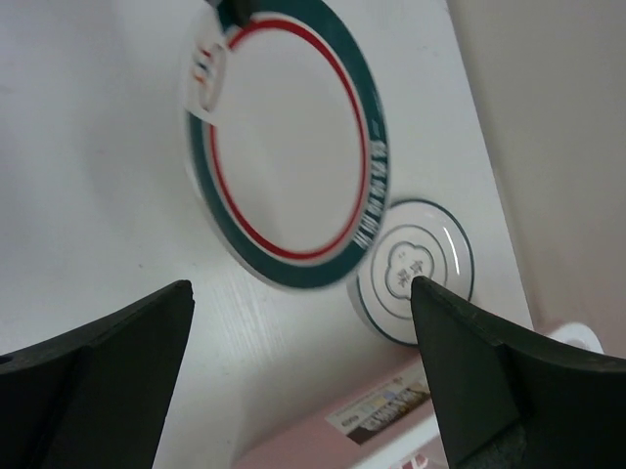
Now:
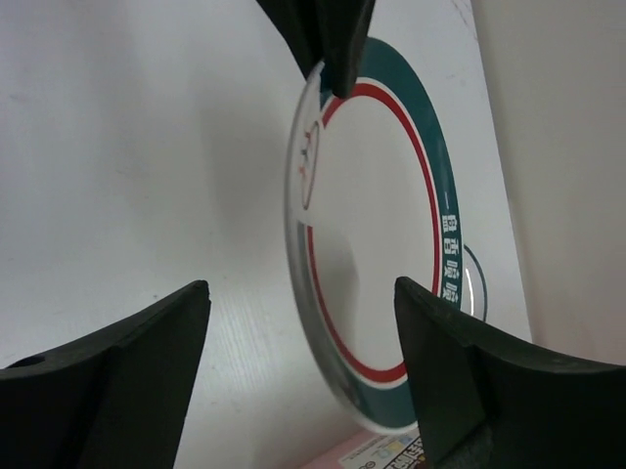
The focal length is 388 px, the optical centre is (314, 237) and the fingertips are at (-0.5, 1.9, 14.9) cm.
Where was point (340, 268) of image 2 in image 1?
[255, 188]
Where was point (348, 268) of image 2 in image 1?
[262, 190]
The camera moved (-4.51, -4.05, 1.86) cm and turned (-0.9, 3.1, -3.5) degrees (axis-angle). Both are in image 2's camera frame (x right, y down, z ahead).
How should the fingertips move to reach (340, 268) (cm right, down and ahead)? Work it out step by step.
In image 1: (255, 188)
Lens distortion: small
With the camera's turn undone = (255, 188) rotated by (0.9, -3.1, 3.5) degrees = (237, 177)
Disparity in x = 237 − 340 = -103 px
Pixels from centre = 237 − 314 = -77 px
Depth = (focal length × move right − pixels from centre × move ahead) ÷ disparity = (388 × (-4.51) − (-77) × 1.86) ÷ (-103) = (-1749.88 − (-143.22)) ÷ (-103) = -1606.66 ÷ (-103) = 15.6 cm
Right of the camera = (x − centre x) × depth ÷ focal length = (340 − 314) × 15.6 ÷ 388 = 1.0 cm
Down from the camera = (y − centre y) × depth ÷ focal length = (268 − 237) × 15.6 ÷ 388 = 1.2 cm
Offset = (right, down, depth) − fingertips = (1.0, 1.2, 15.6) − (-0.5, 1.9, 14.9) = (1.5, -0.7, 0.7) cm
If I closed now, would that point be between the fingertips? maybe
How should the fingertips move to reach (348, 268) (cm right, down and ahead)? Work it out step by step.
In image 1: (262, 190)
Lens distortion: small
With the camera's turn undone = (262, 190) rotated by (0.9, -3.1, 3.5) degrees = (244, 180)
Disparity in x = 244 − 348 = -104 px
Pixels from centre = 244 − 314 = -70 px
Depth = (focal length × move right − pixels from centre × move ahead) ÷ disparity = (388 × (-4.51) − (-70) × 1.86) ÷ (-104) = (-1749.88 − (-130.2)) ÷ (-104) = -1619.68 ÷ (-104) = 15.6 cm
Right of the camera = (x − centre x) × depth ÷ focal length = (348 − 314) × 15.6 ÷ 388 = 1.4 cm
Down from the camera = (y − centre y) × depth ÷ focal length = (268 − 237) × 15.6 ÷ 388 = 1.2 cm
Offset = (right, down, depth) − fingertips = (1.4, 1.2, 15.6) − (-0.5, 1.9, 14.9) = (1.9, -0.7, 0.7) cm
If I closed now, would that point be between the fingertips? maybe
